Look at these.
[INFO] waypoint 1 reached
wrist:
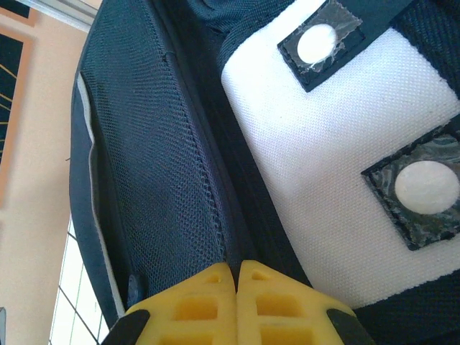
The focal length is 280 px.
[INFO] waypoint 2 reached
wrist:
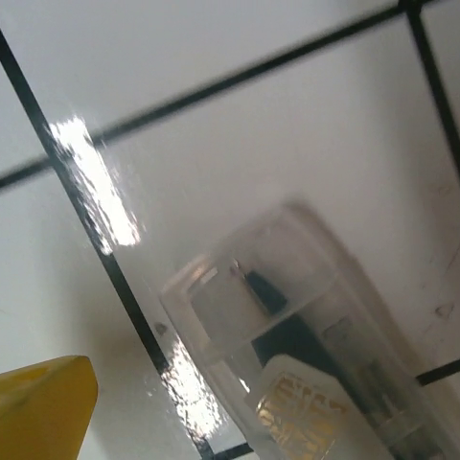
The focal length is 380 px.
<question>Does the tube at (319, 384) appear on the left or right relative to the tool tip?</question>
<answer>right</answer>
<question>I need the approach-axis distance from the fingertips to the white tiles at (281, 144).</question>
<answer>1.3 in</answer>
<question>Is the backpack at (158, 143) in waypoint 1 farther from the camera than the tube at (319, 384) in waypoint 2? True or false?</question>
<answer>true</answer>
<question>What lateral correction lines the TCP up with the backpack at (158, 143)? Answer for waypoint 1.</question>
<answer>1.5 in to the left</answer>
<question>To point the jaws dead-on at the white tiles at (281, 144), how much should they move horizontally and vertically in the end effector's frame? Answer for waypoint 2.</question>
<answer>0.0 in to the right and 1.9 in up</answer>
